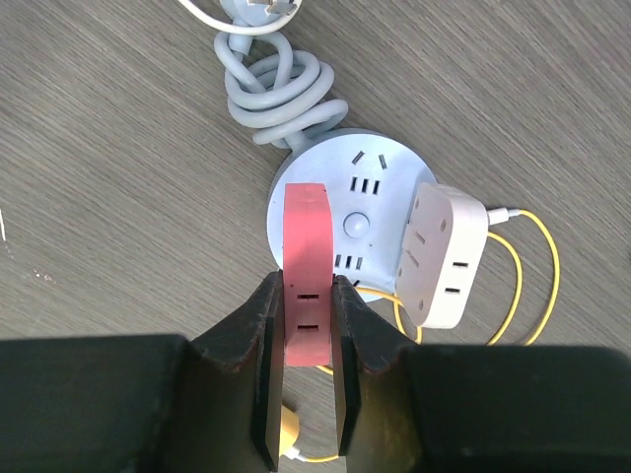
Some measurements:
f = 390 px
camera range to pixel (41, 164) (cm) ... 22.1
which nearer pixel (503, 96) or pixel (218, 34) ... pixel (218, 34)
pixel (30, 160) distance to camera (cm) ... 22.0
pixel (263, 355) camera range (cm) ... 9.3
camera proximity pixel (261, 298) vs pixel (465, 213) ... pixel (261, 298)
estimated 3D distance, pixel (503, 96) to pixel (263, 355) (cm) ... 21.8
